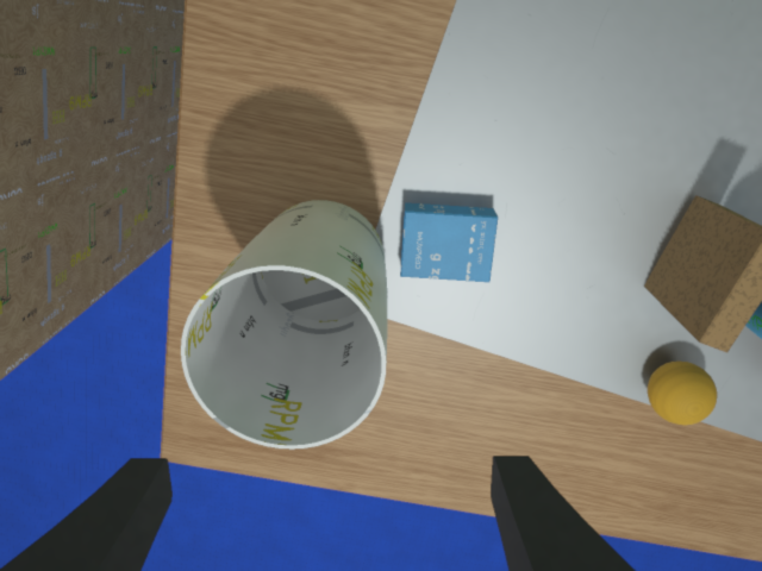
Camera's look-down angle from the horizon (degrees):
69
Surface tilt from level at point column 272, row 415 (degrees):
89
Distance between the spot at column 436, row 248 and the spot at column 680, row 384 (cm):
17.1
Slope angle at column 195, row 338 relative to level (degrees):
90
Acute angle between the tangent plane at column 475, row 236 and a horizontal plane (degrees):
0
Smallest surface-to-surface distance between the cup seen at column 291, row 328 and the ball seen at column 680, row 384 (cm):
18.0
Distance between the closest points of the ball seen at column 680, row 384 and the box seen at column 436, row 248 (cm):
12.5
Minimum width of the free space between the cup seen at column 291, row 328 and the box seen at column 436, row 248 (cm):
0.8
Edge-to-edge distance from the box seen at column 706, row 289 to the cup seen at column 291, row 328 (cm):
15.8
